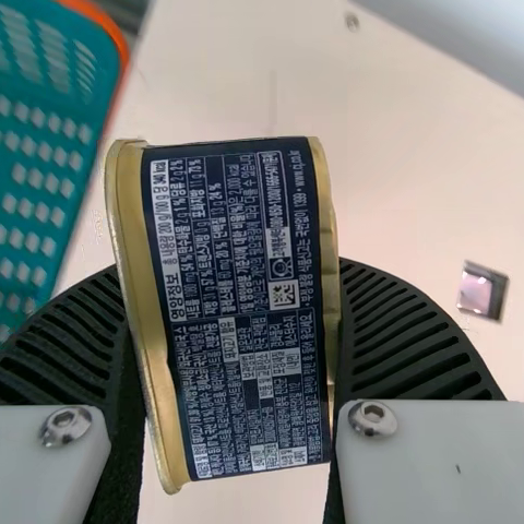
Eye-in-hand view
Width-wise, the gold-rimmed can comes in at 48 millimeters.
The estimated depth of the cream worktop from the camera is 408 millimeters.
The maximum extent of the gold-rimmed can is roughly 81 millimeters.
